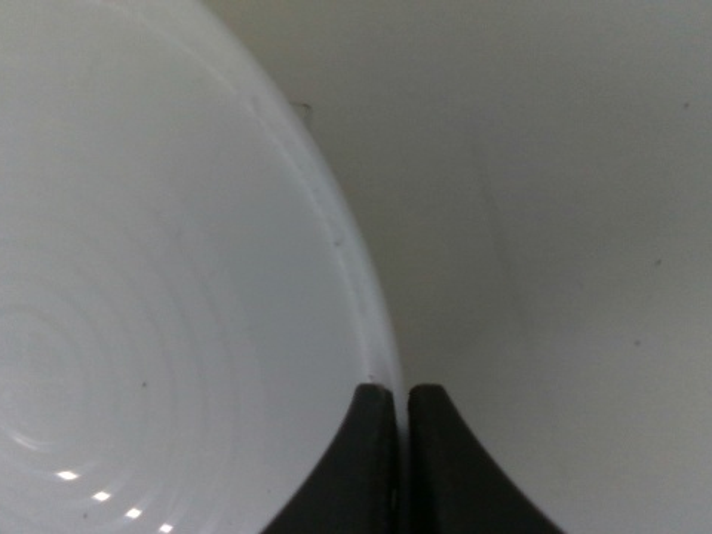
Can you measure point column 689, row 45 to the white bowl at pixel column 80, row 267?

123 mm

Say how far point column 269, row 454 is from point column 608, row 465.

68 mm

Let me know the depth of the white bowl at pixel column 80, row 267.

137 mm

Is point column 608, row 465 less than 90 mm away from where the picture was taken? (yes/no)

no

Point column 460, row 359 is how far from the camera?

138 mm

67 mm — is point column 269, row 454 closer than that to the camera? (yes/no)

no

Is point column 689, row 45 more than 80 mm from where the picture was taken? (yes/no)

yes

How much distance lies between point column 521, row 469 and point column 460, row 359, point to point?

26 mm

